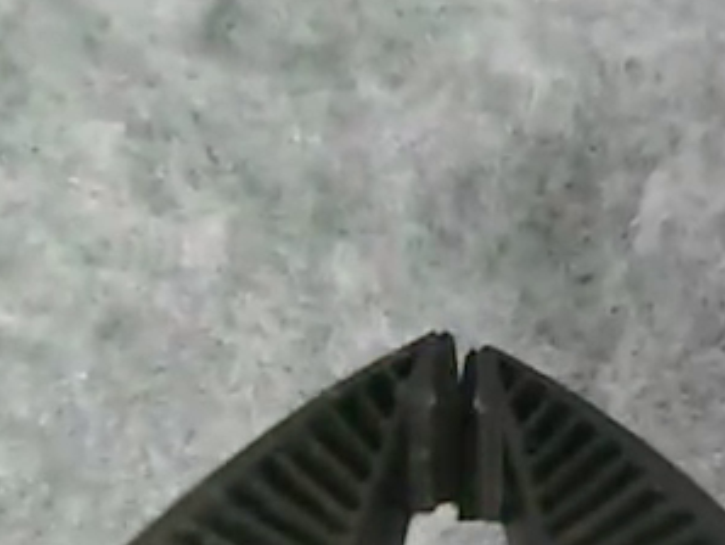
### How long would a straight line from pixel (653, 193) to pixel (273, 383) be? Give it in centimetres. Roughly is fine. Number only.
5

### What is the distance between the camera and pixel (662, 499)? Give it in centimetres. Roughly is fine. Number only.
10

### Tell me the distance between the camera and pixel (339, 281). Give it in centimetres. Roughly is fine. Number only.
14

